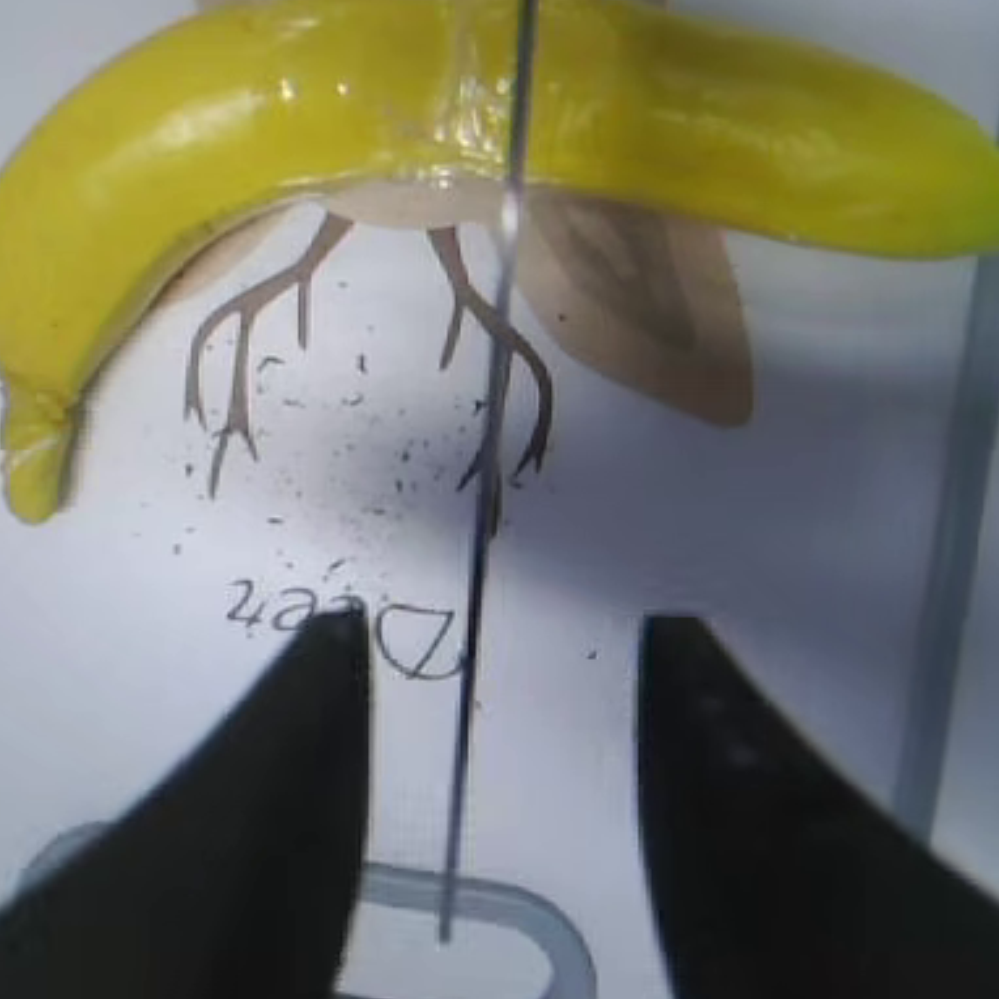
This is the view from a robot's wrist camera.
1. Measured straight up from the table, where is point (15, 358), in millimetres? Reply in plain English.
It's 20 mm up.
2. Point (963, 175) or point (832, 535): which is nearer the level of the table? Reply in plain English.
It's point (832, 535).
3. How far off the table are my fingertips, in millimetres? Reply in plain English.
I'd estimate 119 mm.
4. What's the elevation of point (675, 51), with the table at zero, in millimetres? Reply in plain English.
Its height is 34 mm.
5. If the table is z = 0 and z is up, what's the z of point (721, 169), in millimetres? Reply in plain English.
Its height is 33 mm.
